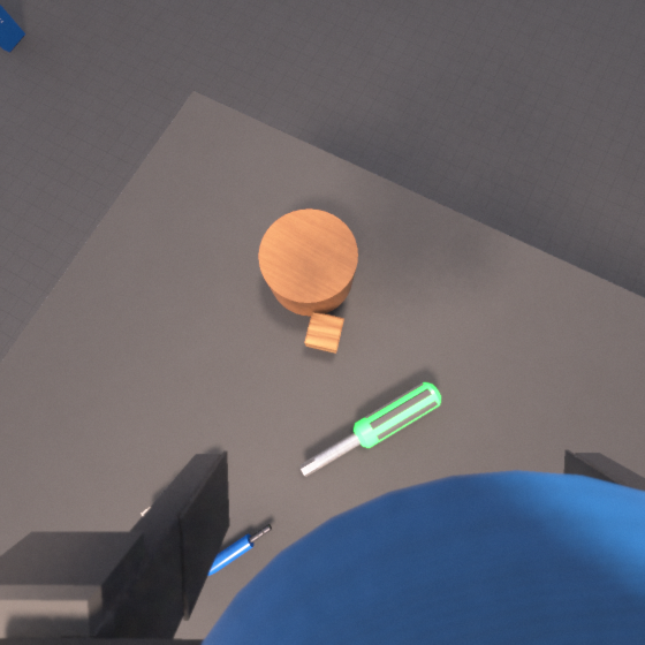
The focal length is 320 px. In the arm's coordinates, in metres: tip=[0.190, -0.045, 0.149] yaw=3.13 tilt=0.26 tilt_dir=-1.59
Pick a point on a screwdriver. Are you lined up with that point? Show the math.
Screwdriver: at (380, 424)
Going straight down, the gripper lands at: (356, 429)
Gap right in the picture ~ 0.014 m
Gap up in the picture ~ 0.003 m
Picture right, in the arm's axes = (cos(yaw), sin(yaw)) = (cos(3.13), sin(3.13)) = (-1.000, 0.012)
Picture up, in the arm's axes = (-sin(yaw), cos(yaw)) = (-0.012, -1.000)
Move = gap right * picture right + gap up * picture up = 0.014 * (-1.000, 0.012) + 0.003 * (-0.012, -1.000) = (-0.014, -0.003) m
New position = tip + move = (0.190, -0.045) + (-0.014, -0.003) = (0.176, -0.048) m
Length of the move = sqrt((-0.014)**2 + (-0.003)**2) = 0.014 m
Lined up (within 0.02 m)? 0.014 < 0.02, so yes
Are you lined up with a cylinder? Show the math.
Cylinder: at (309, 260)
Going straight down, the gripper lands at: (356, 429)
Gap right in the picture ~ -0.027 m
Gap up in the picture ~ 0.098 m
Picture right, in the arm's axes = (cos(yaw), sin(yaw)) = (cos(3.13), sin(3.13)) = (-1.000, 0.012)
Picture up, in the arm's axes = (-sin(yaw), cos(yaw)) = (-0.012, -1.000)
Move = gap right * picture right + gap up * picture up = -0.027 * (-1.000, 0.012) + 0.098 * (-0.012, -1.000) = (0.026, -0.098) m
New position = tip + move = (0.190, -0.045) + (0.026, -0.098) = (0.216, -0.143) m
Length of the move = sqrt(0.026**2 + (-0.098)**2) = 0.101 m
Lined up (within 0.02 m)? 0.101 >= 0.02, so no
